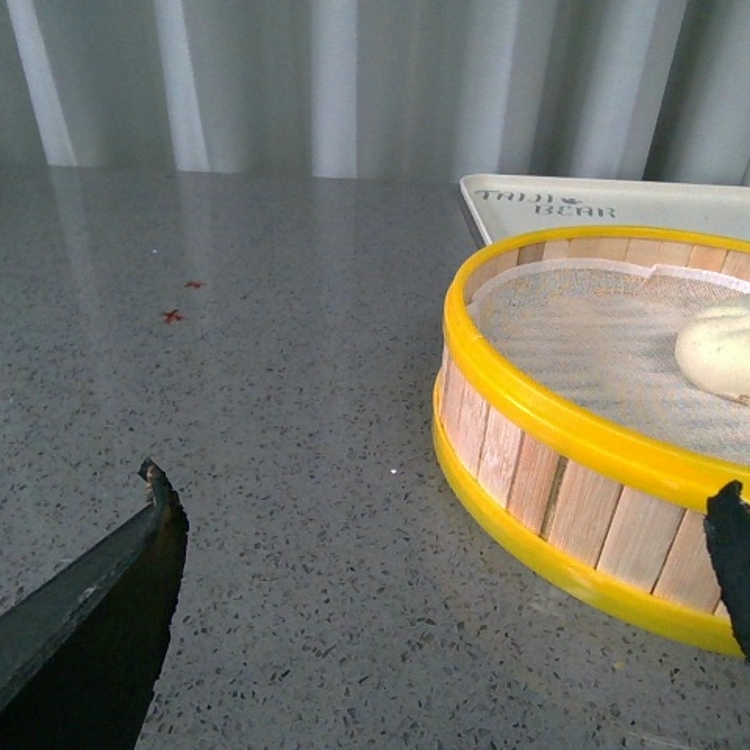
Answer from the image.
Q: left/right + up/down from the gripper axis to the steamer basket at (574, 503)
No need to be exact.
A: Right by 5 cm, down by 6 cm.
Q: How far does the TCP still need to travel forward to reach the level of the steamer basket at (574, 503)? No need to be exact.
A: 7 cm.
